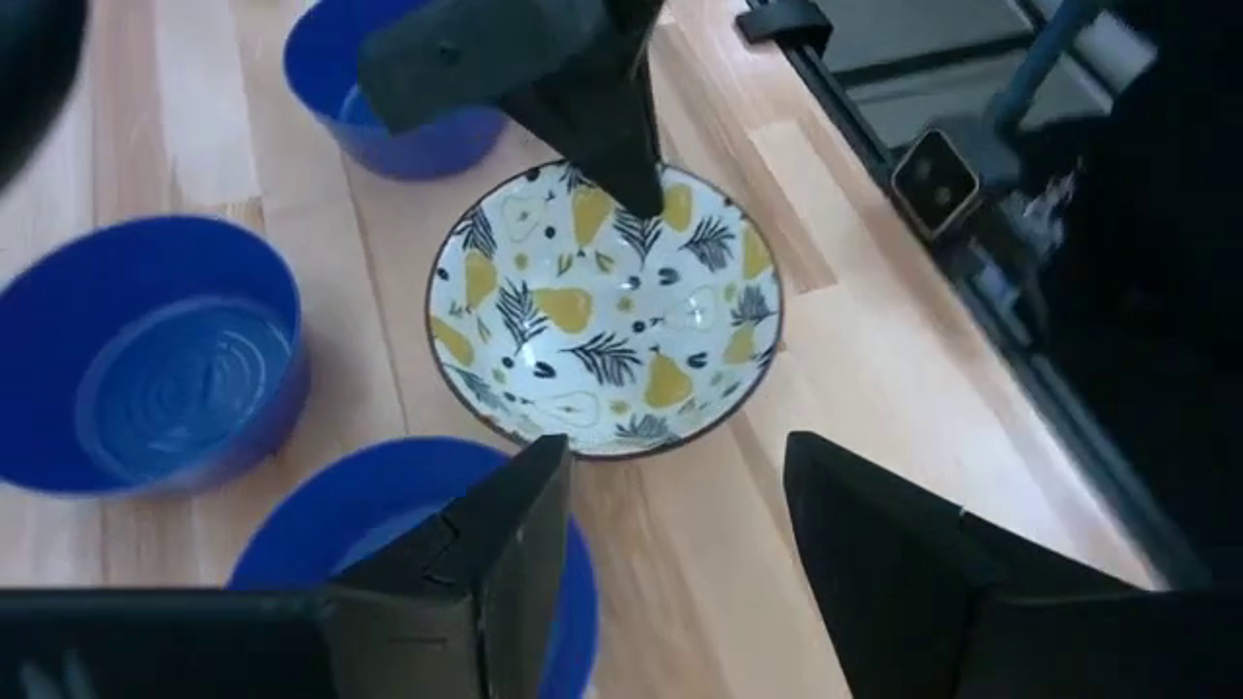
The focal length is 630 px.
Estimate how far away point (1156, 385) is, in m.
0.34
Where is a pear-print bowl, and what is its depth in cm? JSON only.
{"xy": [606, 311], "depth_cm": 26.3}
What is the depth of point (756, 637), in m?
0.24
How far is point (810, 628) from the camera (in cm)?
24.4
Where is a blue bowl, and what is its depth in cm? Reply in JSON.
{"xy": [158, 375], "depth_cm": 27.6}
